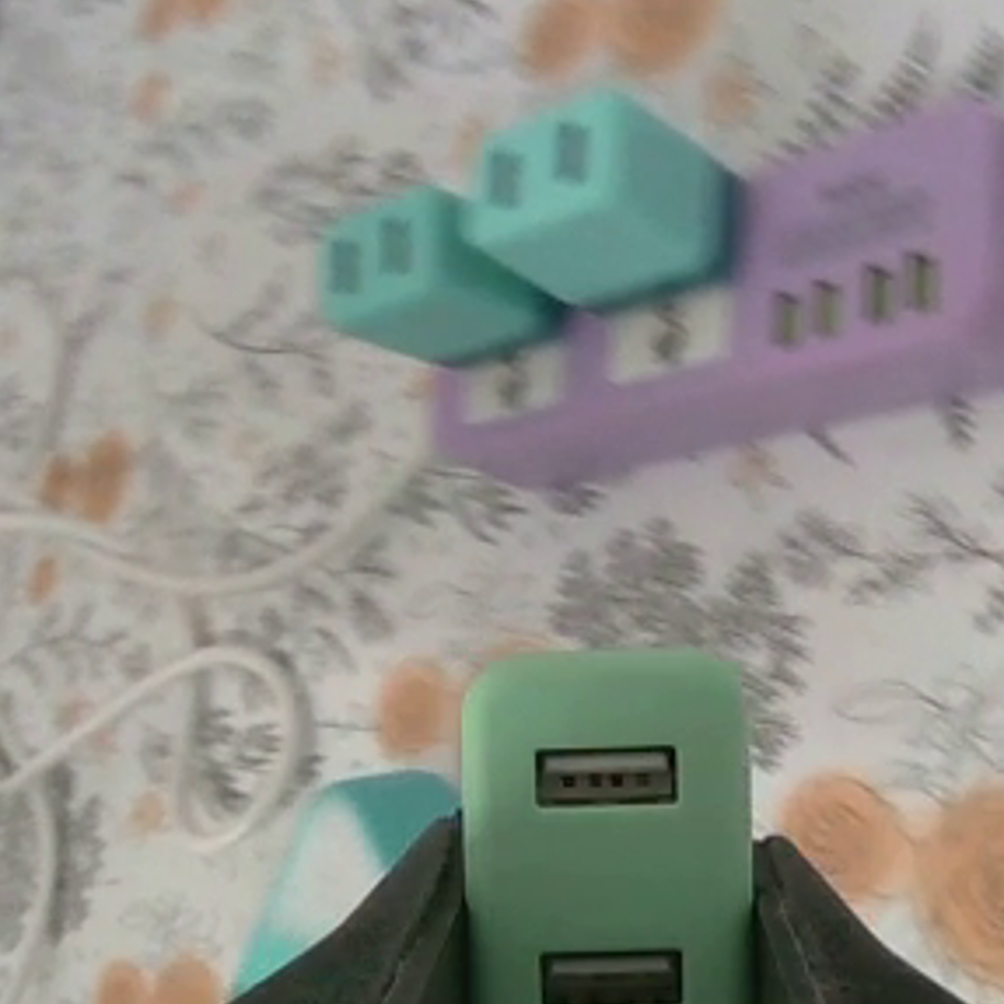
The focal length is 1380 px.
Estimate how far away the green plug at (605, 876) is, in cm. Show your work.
Physical span ≈ 2.5 cm
Edges: (467, 876), (753, 876)
Apparent span = 753 - 467 = 286 px
Depth = focal length * physical span / apparent span = 1380 * 2.5 / 286 = 12.1 cm
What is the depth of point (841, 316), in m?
0.276
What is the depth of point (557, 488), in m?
0.367
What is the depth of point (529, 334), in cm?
32.3
